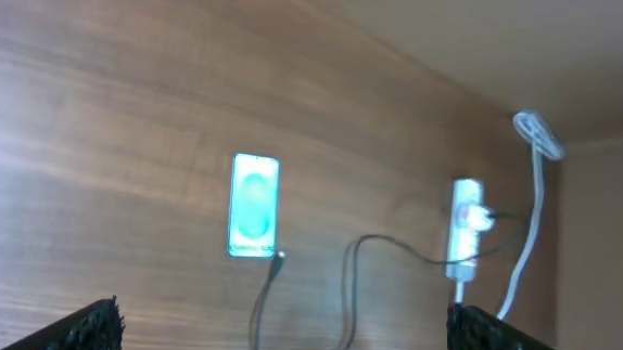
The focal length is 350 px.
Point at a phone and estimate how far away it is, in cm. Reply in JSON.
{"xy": [255, 168], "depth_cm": 51.3}
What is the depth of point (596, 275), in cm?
82.3
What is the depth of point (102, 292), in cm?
41.2
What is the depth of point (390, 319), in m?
0.613
